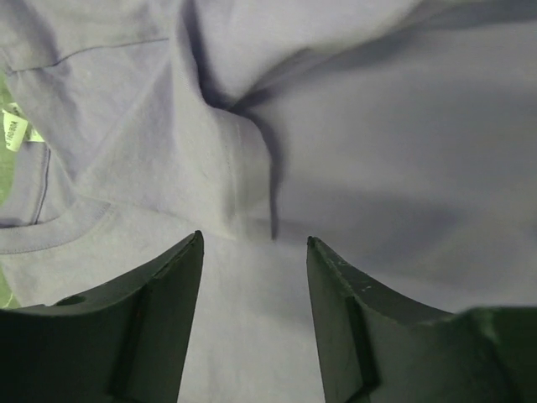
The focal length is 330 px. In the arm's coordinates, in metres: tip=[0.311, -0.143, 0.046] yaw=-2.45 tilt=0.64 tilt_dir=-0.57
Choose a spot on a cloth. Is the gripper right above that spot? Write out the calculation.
Cloth: pixel (367, 126)
Where the gripper would land: (271, 218)
Gap right in the image ≈ 0.046 m
Gap up in the image ≈ 0.051 m
Image right, in the arm's axes = (cos(yaw), sin(yaw)) = (cos(-2.45), sin(-2.45)) = (-0.770, -0.638)
Image up, in the arm's axes = (-sin(yaw), cos(yaw)) = (0.638, -0.770)
Move = gap right × image right + gap up × image up = 0.046 × (-0.770, -0.638) + 0.051 × (0.638, -0.770) = (-0.003, -0.069) m
Target = tip + move = (0.311, -0.143) + (-0.003, -0.069) = (0.308, -0.212) m
Length of the move = √((-0.003)² + (-0.069)²) = 0.069 m
Lined up (within 0.02 m)? 0.069 ≥ 0.02, so no
